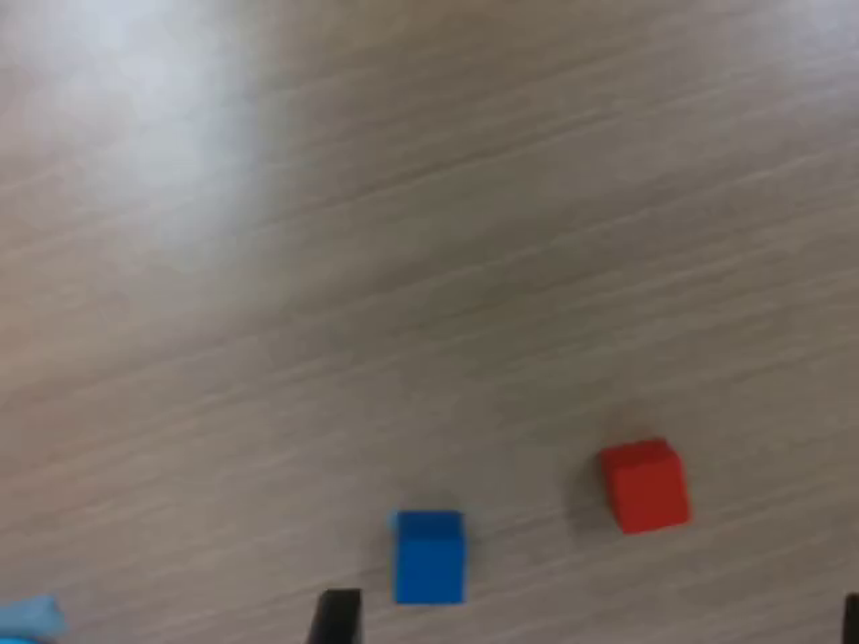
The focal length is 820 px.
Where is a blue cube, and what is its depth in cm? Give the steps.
Location: (431, 537)
Edges: (430, 511), (430, 604)
Span in pixels = 604 - 511 = 93 px
True span ≈ 3.5 cm
Distance from the camera = focal length · true span / span in pixels = 820 · 3.5 / 93 = 30.9 cm
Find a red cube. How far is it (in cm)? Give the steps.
Location: (646, 479)
Edges: (637, 443), (655, 529)
Span in pixels = √((655 - 637)² + (529 - 443)²) = 88 px
True span ≈ 3.3 cm
Distance from the camera = focal length · true span / span in pixels = 820 · 3.3 / 88 = 30.8 cm
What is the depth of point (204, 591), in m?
0.326
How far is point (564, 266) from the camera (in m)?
0.308
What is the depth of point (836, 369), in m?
0.317
